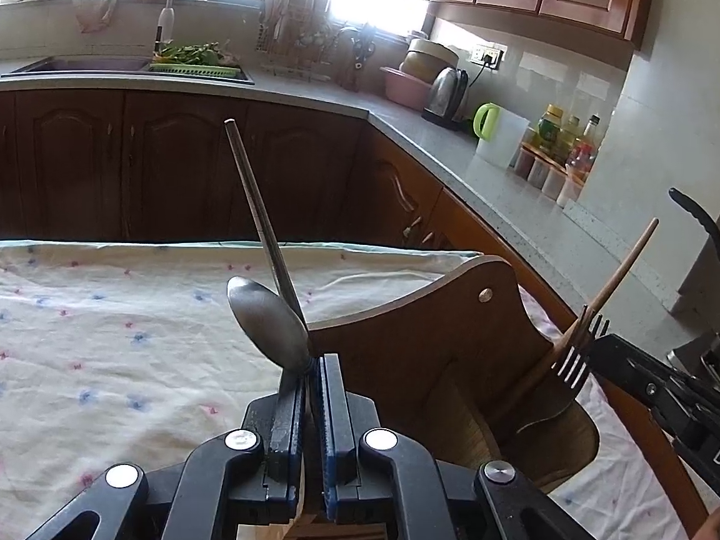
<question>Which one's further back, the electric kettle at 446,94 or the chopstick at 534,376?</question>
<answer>The electric kettle.</answer>
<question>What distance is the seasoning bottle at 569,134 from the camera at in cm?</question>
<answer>Around 92 centimetres.</answer>
